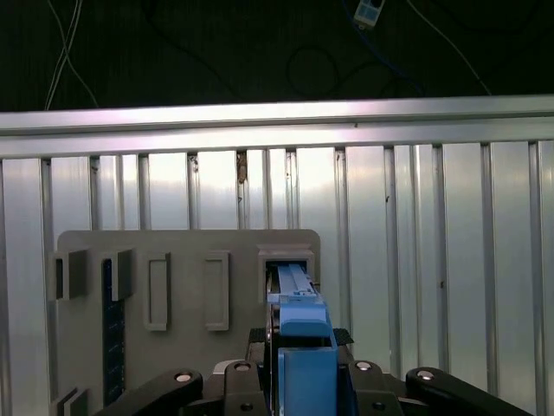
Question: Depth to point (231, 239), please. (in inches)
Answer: 10.6 in

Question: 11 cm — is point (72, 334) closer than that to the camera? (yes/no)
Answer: No

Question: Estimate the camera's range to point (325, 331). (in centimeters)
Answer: 12.6 cm

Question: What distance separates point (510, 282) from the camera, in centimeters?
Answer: 27.8 cm

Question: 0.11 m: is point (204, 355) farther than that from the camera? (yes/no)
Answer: Yes

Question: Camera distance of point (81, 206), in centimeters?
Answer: 27.8 cm

